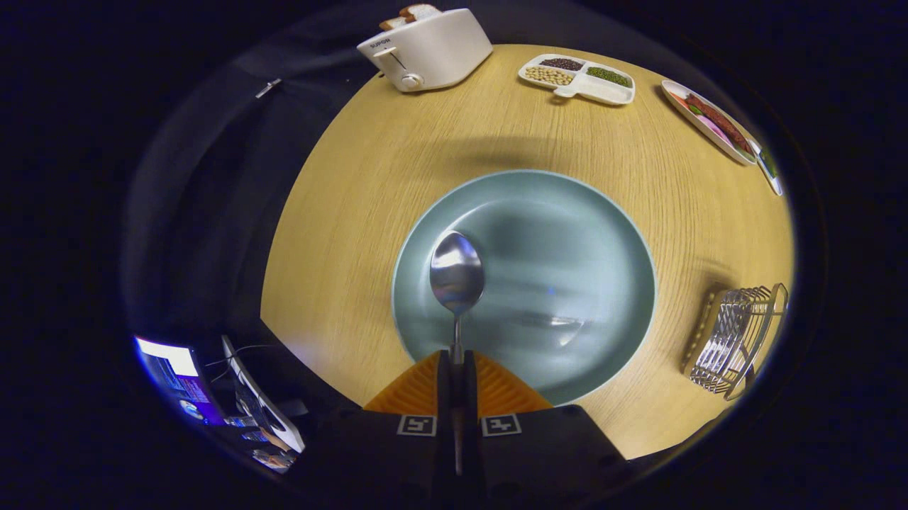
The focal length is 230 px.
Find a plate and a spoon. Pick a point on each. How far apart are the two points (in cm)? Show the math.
Plate: at (559, 317), depth ≈ 16.1 cm
Spoon: at (455, 270), depth ≈ 18.7 cm
Difference in the image plane ≈ 8.9 cm
Depth difference = 18.7 − 16.1 = 2.6 cm
Straight-line distance = √(difference in the image plane² + depth difference²) = √(8.9² + 2.6²) = 9.3 cm
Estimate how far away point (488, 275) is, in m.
0.183
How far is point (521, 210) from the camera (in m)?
0.181
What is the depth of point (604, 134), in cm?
17.2
